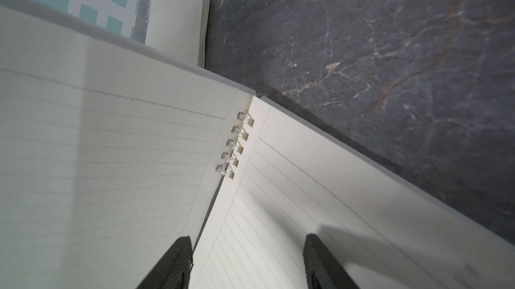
**Should a gripper that must stay clear of the notebook located at x=106, y=134 avoid moving right from the page located at x=434, y=269, as seen by the camera?**
no

**Would a right-to-left scan of this photo reach the notebook located at x=106, y=134 before the page located at x=434, y=269?**
no

